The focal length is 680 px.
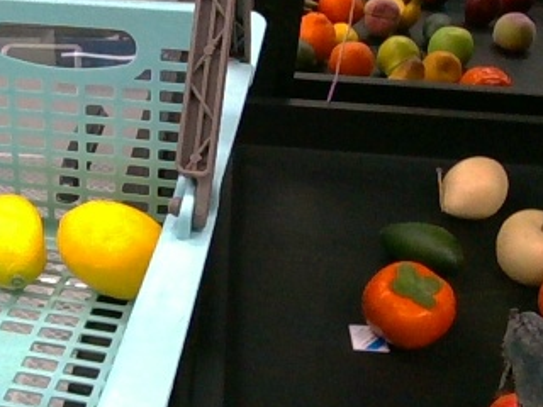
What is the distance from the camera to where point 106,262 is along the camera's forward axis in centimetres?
43.8

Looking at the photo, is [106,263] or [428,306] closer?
[106,263]

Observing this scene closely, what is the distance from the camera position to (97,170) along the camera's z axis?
19.63 inches

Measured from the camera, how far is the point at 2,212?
44.8cm

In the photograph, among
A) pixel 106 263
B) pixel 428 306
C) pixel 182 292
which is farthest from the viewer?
pixel 428 306

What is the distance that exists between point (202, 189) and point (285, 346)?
18.28 inches

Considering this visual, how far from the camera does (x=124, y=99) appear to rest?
18.50 inches

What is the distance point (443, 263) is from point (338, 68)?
54.1 centimetres

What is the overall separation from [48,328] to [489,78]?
968mm

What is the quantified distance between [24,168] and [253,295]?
12.15 inches

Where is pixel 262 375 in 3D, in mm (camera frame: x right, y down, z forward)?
(-10, 159, 633)

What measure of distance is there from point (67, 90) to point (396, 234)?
1.455 ft

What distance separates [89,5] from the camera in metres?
0.440

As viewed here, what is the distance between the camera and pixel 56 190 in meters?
0.507

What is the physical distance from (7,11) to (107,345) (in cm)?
23.9

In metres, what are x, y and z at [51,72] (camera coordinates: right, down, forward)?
(-0.157, -0.094, 0.465)

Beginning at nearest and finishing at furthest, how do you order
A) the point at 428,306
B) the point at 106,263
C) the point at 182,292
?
1. the point at 182,292
2. the point at 106,263
3. the point at 428,306

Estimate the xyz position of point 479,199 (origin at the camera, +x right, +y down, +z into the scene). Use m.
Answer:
(0.253, -0.006, 0.878)

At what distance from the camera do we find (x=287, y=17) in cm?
95.3

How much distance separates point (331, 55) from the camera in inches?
49.28

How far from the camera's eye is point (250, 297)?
723mm
